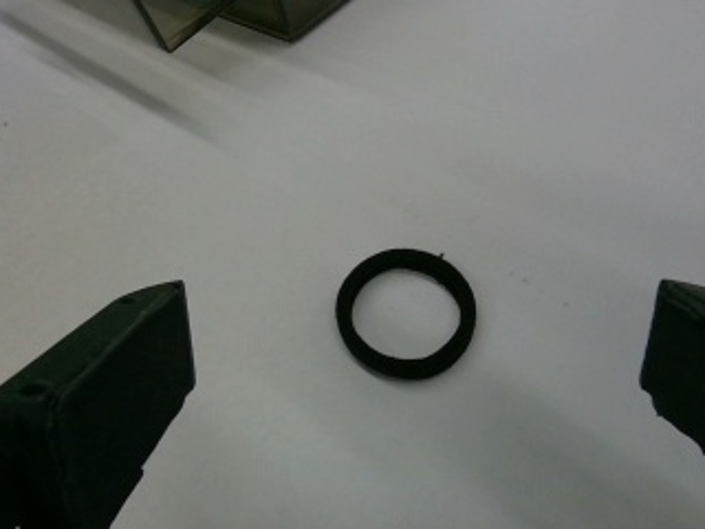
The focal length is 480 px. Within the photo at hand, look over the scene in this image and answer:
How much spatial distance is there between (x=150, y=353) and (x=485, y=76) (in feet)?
0.664

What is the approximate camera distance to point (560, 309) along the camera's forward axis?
0.152 m

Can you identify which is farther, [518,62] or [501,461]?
[518,62]

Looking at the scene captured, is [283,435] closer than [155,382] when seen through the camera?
No

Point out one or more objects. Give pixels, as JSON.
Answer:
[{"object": "ring", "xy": [406, 316]}]

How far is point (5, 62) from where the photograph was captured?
30.1 centimetres

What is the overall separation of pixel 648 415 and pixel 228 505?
121 mm

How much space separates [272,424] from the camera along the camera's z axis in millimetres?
147

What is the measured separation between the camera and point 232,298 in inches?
6.88

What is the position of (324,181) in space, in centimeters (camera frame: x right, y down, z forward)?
(-1.1, -3.4, 20.0)

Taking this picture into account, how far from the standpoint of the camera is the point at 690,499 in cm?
11.8

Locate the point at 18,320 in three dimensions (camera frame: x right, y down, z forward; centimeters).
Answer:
(-12.5, 2.1, 18.4)

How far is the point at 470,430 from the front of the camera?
13.6 centimetres

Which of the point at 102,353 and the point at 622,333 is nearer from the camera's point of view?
the point at 102,353

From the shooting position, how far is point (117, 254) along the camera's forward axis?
0.195 metres

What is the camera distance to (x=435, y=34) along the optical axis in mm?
249

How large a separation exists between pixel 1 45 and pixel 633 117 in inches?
14.60

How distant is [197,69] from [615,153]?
214 mm
